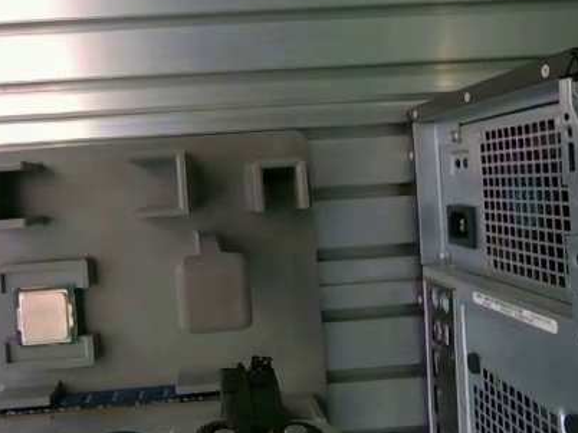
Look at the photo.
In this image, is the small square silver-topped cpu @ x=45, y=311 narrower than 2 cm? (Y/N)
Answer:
N
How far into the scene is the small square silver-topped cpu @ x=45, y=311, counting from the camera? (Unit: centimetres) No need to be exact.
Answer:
About 35 cm
